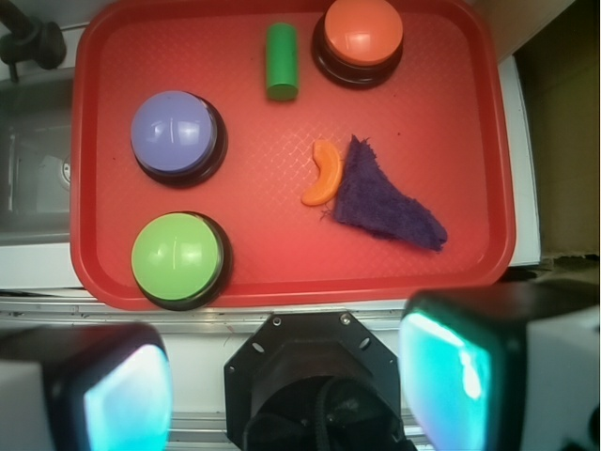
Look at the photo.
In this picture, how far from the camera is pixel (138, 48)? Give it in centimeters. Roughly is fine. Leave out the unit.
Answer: 29
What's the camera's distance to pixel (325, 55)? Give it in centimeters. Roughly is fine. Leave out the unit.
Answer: 28
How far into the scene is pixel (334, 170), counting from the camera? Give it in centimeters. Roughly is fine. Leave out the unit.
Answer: 28
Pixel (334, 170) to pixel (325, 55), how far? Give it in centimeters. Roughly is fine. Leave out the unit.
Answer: 11
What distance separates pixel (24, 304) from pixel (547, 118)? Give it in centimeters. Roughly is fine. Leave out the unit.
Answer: 55
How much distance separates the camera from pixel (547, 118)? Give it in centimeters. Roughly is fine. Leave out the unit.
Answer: 28
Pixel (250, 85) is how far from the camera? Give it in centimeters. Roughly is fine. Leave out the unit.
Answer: 29
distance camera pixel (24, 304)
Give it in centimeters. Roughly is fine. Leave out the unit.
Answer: 28
